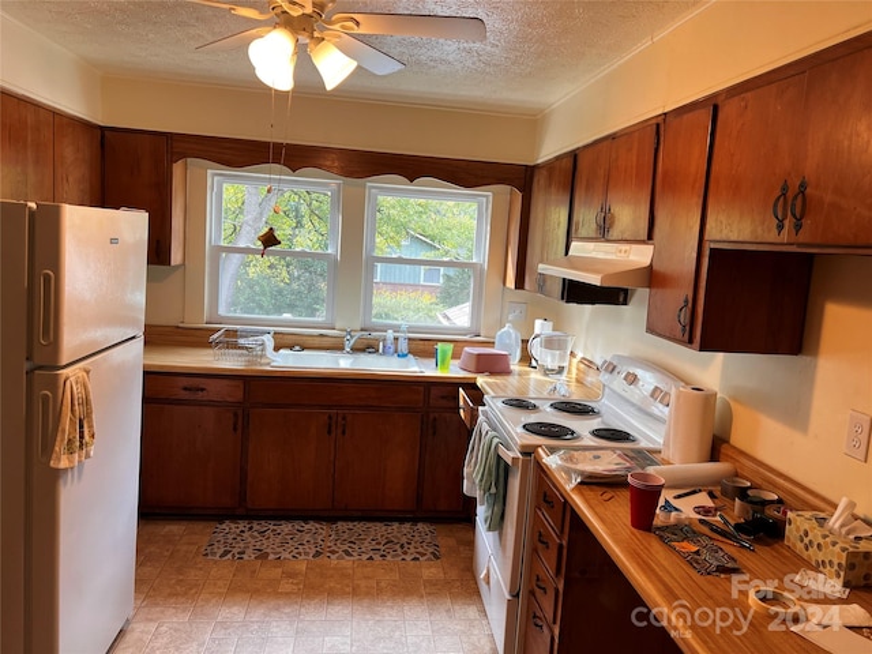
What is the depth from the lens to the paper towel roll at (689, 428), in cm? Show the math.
Edges: (694, 385), (685, 464)
Actual size across the view ≈ 25.4 cm
Size in pixels = √((694 - 685)² + (464 - 385)²) = 80 px
Focal length ≈ 650 px
Depth = focal length × actual size / size in pixels = 650 × 25.4 / 80 = 206.4 cm
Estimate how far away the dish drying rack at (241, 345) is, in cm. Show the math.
Edges: (208, 342), (274, 345)
Actual size across the view ≈ 35.7 cm
Size in pixels = √((274 - 208)² + (345 - 342)²) = 66 px
Depth = focal length × actual size / size in pixels = 650 × 35.7 / 66 = 351.6 cm
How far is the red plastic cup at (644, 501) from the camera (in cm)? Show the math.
Edges: (645, 471), (645, 532)
Actual size across the view ≈ 15.1 cm
Size in pixels = 532 - 471 = 61 px
Depth = focal length × actual size / size in pixels = 650 × 15.1 / 61 = 160.9 cm
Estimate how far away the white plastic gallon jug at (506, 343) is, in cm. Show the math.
Edges: (511, 323), (511, 364)
Actual size across the view ≈ 24.7 cm
Size in pixels = 364 - 323 = 41 px
Depth = focal length × actual size / size in pixels = 650 × 24.7 / 41 = 391.6 cm
